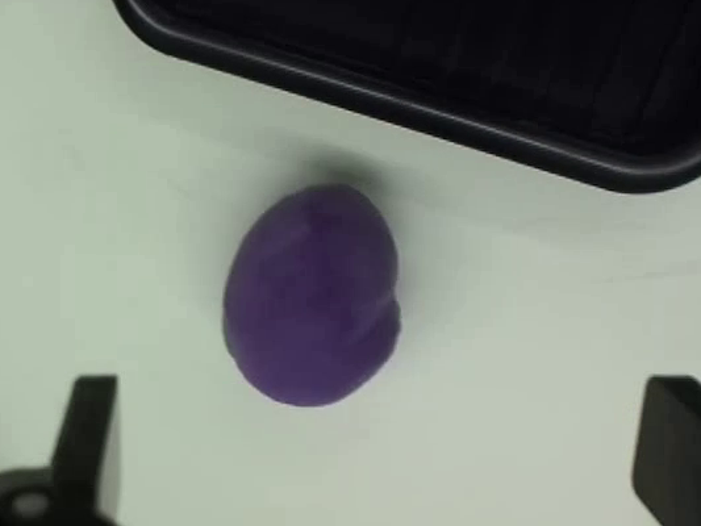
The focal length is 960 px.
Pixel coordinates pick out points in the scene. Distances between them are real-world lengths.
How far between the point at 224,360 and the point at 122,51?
0.14m

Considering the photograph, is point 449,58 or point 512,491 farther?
point 512,491

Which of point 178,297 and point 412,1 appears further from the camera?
point 178,297

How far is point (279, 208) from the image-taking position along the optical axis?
380mm

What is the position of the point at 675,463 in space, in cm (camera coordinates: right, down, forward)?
(4.9, 3.1, 15.8)

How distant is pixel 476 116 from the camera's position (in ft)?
1.25

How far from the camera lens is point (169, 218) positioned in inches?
16.35

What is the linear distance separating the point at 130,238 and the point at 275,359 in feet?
0.33

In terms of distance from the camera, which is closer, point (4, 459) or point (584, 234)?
point (584, 234)

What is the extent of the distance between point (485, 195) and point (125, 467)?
0.20 metres

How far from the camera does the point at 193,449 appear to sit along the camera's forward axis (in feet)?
1.43

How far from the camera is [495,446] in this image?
0.42 m

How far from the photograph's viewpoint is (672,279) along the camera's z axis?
40.7 centimetres

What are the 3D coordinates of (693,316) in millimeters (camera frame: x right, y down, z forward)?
(133, 22, 409)

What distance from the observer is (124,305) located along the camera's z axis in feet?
1.39

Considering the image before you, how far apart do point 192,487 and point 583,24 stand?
0.26 metres

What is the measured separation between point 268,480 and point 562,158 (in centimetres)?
18.7

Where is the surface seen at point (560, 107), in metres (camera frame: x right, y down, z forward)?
(0.079, -0.060, 0.392)

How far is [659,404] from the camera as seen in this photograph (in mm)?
163

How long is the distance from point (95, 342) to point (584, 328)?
210 mm

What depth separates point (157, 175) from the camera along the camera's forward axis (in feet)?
1.35
